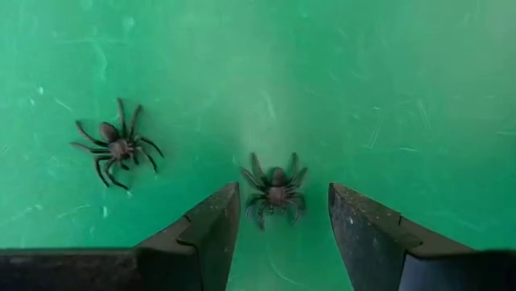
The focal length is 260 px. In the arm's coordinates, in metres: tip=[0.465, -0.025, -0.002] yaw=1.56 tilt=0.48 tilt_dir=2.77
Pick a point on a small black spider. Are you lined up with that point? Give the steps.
Small black spider: at (275, 195)
Spot straight below the gripper: (283, 193)
Gap right in the picture ≈ -0.003 m
Gap up in the picture ≈ 0.000 m
Picture right, in the arm's axes = (cos(yaw), sin(yaw)) = (cos(1.56), sin(1.56)) = (0.011, 1.000)
Picture up, in the arm's axes = (-sin(yaw), cos(yaw)) = (-1.000, 0.011)
Move = gap right · picture right + gap up · picture up = -0.003 · (0.011, 1.000) + 0.000 · (-1.000, 0.011) = (0.000, -0.003) m
Target = tip + move = (0.465, -0.025) + (0.000, -0.003) = (0.465, -0.028) m
Distance to move = √(0.000² + (-0.003)²) = 0.003 m
Lined up (within 0.02 m)? 0.003 < 0.02, so yes
